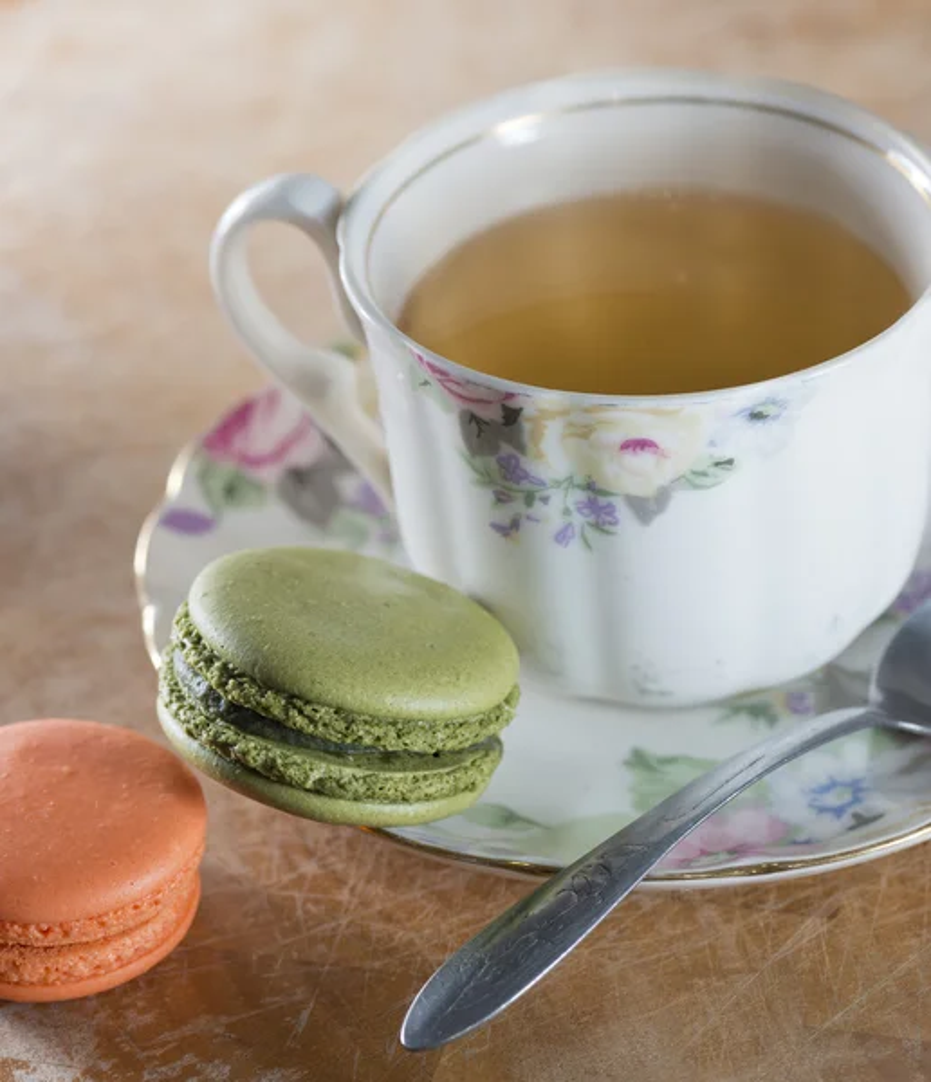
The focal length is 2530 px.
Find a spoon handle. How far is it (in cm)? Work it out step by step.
Position in the image: (592, 891)
Endpoints: (401, 1039), (859, 707)
Apparent size = sqrt((859 - 401)^2 + (1039 - 707)^2) = 566 px
Physical size: about 7.0 cm
Distance = focal length * physical size / apparent size = 2530 * 7.0 / 566 = 31.3 cm
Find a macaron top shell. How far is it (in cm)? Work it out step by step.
Position in the image: (350, 624)
Endpoints: (192, 592), (516, 675)
Apparent size = sqrt((516 - 192)^2 + (675 - 592)^2) = 334 px
Physical size: about 4.4 cm
Distance = focal length * physical size / apparent size = 2530 * 4.4 / 334 = 33.3 cm
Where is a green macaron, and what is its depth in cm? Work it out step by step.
Position in the image: (336, 686)
Endpoints: (166, 650), (506, 722)
Apparent size = sqrt((506 - 166)^2 + (722 - 650)^2) = 348 px
Physical size: about 4.5 cm
Distance = focal length * physical size / apparent size = 2530 * 4.5 / 348 = 32.7 cm
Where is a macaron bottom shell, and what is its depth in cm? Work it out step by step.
Position in the image: (309, 797)
Endpoints: (168, 740), (471, 805)
Apparent size = sqrt((471 - 168)^2 + (805 - 740)^2) = 310 px
Physical size: about 4.0 cm
Distance = focal length * physical size / apparent size = 2530 * 4.0 / 310 = 32.6 cm
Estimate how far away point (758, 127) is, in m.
0.380
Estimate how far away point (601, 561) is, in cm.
34.1
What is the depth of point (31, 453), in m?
0.426
